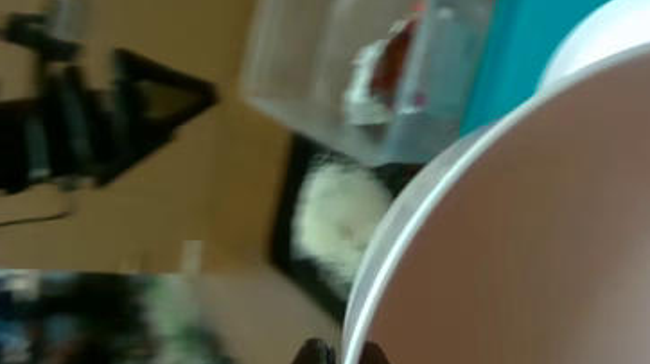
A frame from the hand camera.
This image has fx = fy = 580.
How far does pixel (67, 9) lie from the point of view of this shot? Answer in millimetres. Close to 405 mm.
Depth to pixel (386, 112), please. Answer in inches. It's 24.4 in away.
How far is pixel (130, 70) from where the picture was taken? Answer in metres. Roughly 0.373 m.
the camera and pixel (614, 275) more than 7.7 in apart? No.
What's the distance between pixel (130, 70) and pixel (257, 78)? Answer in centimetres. Best guess: 36.8 cm.
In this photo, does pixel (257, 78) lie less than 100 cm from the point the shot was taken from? Yes.
